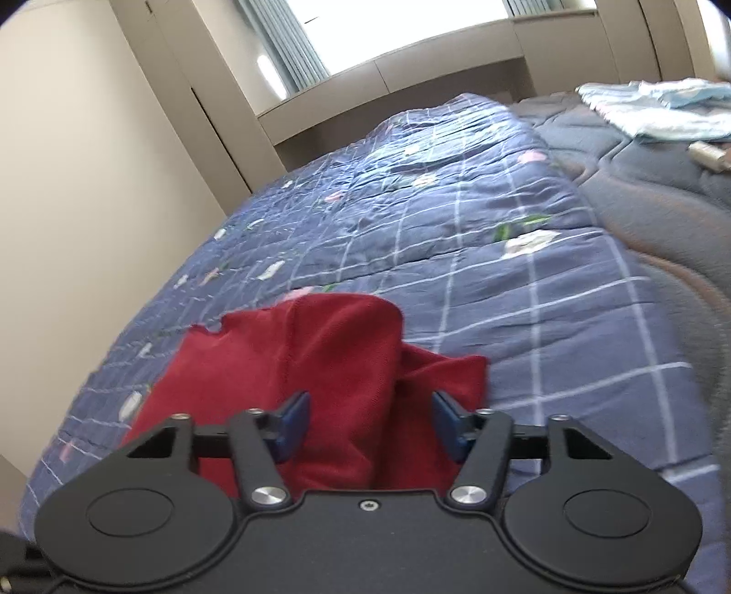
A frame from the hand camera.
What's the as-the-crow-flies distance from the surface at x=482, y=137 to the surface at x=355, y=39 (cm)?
169.3 cm

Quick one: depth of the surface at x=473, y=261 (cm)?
28.2 cm

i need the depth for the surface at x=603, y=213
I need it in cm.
31.0 cm

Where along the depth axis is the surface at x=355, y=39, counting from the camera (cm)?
156.4 cm

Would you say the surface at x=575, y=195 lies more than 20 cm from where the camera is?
yes

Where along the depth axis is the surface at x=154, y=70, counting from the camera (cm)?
136.1 cm

